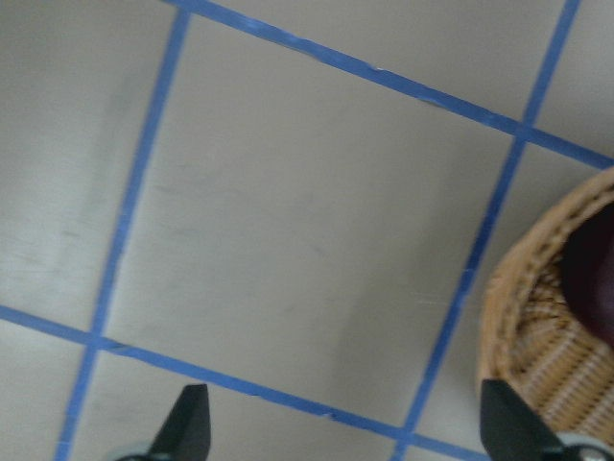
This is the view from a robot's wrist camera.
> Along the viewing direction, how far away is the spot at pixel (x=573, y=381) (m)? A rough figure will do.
Around 0.32 m.
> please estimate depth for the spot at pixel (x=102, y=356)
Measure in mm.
The spot at pixel (x=102, y=356) sits about 315 mm away.
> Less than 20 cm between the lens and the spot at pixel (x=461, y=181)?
no
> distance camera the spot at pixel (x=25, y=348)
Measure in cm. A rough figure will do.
It's roughly 31 cm from the lens.
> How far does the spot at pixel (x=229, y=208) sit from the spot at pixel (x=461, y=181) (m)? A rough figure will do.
Estimated: 0.16 m.
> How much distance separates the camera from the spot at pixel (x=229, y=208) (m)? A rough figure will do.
It's roughly 0.30 m from the lens.
